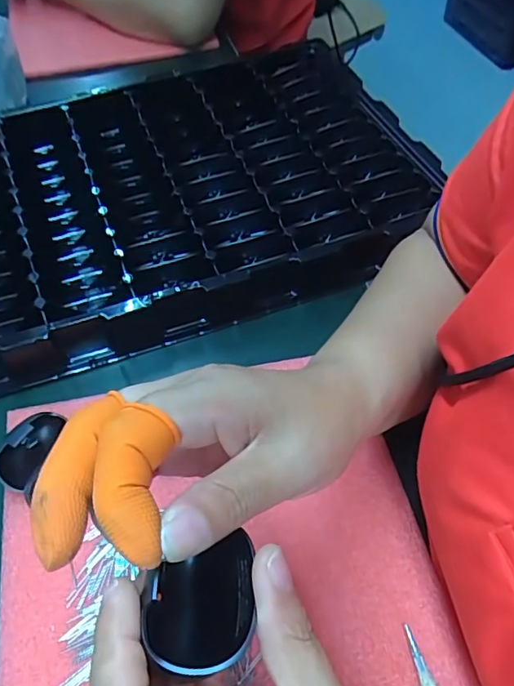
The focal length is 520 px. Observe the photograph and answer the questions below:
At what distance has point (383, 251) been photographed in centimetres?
46.9

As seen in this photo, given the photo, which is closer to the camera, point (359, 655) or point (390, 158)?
point (359, 655)

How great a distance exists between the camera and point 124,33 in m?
0.79

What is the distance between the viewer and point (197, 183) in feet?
1.70

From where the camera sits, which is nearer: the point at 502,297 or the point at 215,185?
the point at 502,297

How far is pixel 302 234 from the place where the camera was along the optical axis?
0.48 m

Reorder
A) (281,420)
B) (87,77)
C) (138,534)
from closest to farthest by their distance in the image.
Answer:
(138,534)
(281,420)
(87,77)

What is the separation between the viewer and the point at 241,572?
0.570 ft

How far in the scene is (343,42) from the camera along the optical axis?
133.9cm

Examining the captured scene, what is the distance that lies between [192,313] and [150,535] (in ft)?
0.95

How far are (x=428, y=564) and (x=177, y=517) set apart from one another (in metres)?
0.20

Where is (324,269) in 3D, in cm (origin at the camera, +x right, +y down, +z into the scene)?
(5.6, -5.8, 45.3)

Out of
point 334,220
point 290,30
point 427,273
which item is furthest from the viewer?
point 290,30

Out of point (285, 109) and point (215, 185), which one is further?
point (285, 109)

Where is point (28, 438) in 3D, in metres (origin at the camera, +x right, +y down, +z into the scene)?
(-0.152, 0.065, 0.343)

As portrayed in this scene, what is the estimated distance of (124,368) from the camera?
1.417 feet

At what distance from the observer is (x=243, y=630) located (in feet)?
0.51

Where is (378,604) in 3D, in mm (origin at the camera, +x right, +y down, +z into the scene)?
(72, 155, 290)

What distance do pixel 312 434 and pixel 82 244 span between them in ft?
1.31

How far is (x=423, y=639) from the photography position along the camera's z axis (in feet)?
0.91

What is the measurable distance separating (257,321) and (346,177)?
17.0 cm

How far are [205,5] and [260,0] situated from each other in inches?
3.33

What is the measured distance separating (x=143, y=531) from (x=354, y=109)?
0.54 meters
